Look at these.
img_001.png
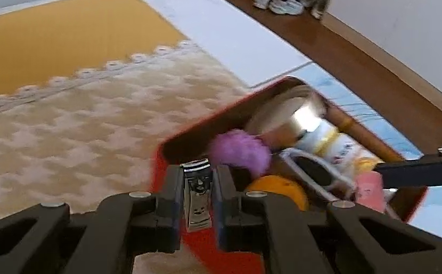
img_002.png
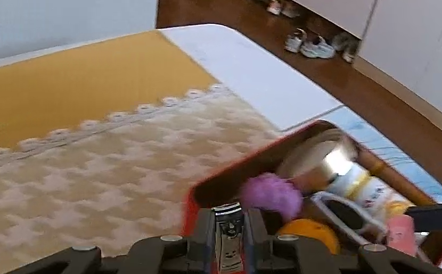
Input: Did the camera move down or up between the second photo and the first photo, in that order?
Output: down
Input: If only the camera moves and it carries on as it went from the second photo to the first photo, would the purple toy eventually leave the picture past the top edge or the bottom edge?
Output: the top edge
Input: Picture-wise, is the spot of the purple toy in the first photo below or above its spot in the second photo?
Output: above
